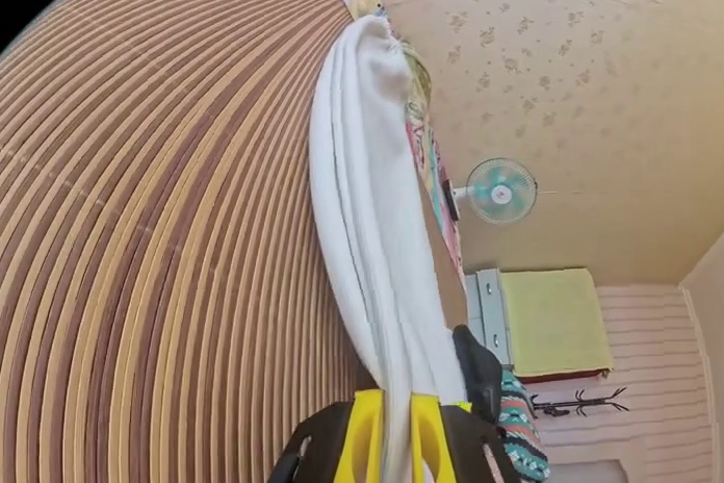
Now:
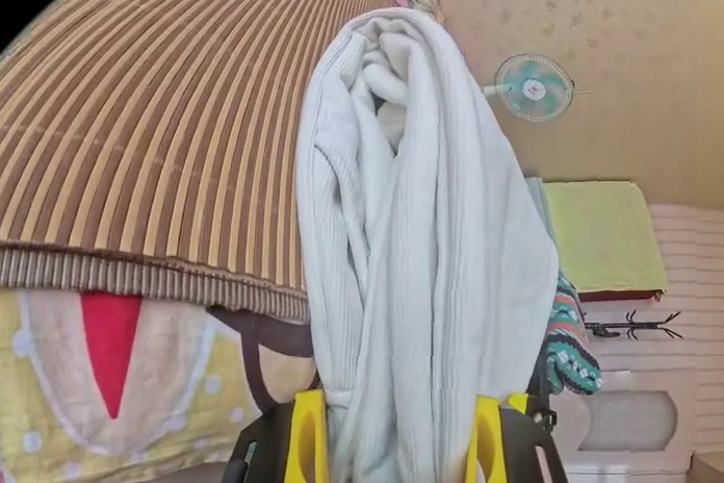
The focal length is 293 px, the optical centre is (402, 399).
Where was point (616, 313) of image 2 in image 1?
[566, 392]
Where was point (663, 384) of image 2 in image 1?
[613, 453]
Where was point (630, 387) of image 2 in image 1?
[582, 459]
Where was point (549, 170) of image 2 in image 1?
[507, 262]
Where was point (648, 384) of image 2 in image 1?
[599, 454]
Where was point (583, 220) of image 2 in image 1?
[535, 308]
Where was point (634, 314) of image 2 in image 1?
[582, 393]
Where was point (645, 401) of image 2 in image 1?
[596, 470]
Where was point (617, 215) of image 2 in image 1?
[567, 303]
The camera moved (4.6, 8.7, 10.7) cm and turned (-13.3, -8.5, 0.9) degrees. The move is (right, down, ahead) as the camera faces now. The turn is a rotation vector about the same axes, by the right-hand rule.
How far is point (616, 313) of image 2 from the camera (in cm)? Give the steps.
Same point in image 1: (566, 392)
Lens distortion: too large to triangulate
Depth ~ 188.7 cm
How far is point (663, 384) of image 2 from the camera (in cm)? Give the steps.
Same point in image 1: (613, 453)
Lens distortion: too large to triangulate
Depth ~ 183.9 cm
